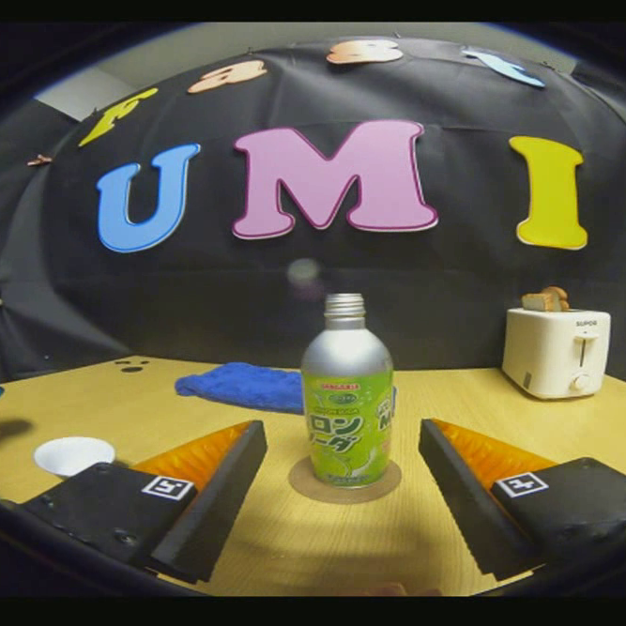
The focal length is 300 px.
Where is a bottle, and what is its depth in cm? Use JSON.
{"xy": [346, 404], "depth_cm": 18.9}
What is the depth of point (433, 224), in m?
0.47
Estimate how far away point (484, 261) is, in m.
0.48
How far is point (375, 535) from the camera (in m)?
0.15
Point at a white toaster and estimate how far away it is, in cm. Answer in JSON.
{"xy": [557, 350], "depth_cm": 32.3}
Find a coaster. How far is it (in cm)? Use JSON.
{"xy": [301, 483], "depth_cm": 21.9}
